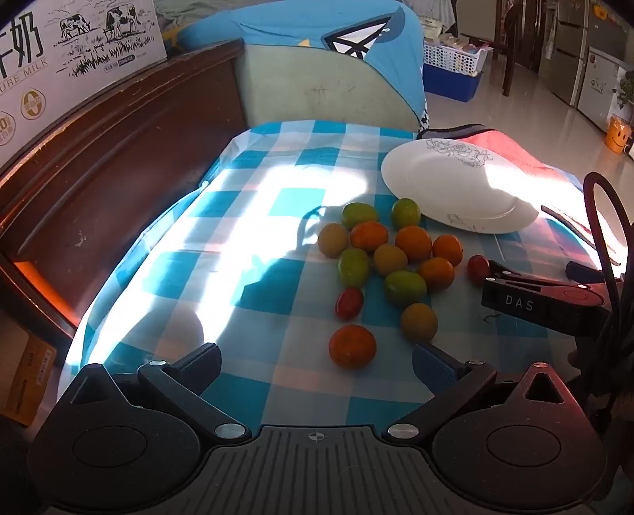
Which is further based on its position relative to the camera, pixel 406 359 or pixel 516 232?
pixel 516 232

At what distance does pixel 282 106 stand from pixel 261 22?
0.539 ft

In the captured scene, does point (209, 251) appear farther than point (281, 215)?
No

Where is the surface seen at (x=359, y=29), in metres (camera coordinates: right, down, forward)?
(0.061, -0.365, 0.328)

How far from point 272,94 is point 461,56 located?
4.824 feet

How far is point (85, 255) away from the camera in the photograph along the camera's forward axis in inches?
8.47

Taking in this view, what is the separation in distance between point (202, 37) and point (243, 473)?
588 millimetres

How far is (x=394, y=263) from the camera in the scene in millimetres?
232

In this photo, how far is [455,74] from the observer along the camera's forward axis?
130.5 cm

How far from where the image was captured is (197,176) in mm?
383

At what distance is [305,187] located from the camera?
342 mm

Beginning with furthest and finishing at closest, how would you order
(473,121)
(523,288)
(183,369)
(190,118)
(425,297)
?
(473,121)
(190,118)
(425,297)
(523,288)
(183,369)

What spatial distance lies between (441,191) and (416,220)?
0.083 meters

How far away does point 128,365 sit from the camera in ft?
0.689

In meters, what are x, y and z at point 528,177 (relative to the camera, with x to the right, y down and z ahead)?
(0.277, -0.127, 0.304)

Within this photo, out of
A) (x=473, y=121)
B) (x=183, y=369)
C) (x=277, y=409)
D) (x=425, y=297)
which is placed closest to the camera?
(x=183, y=369)

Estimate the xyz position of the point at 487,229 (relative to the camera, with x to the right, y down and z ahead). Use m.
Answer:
(0.165, -0.042, 0.252)

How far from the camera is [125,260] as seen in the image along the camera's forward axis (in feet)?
0.870

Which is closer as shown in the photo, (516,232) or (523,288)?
(523,288)

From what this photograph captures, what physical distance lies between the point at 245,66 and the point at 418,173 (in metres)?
0.349

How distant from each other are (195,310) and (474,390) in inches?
9.01

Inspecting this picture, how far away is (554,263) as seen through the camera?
24.0cm

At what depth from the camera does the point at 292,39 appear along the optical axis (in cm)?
35.8
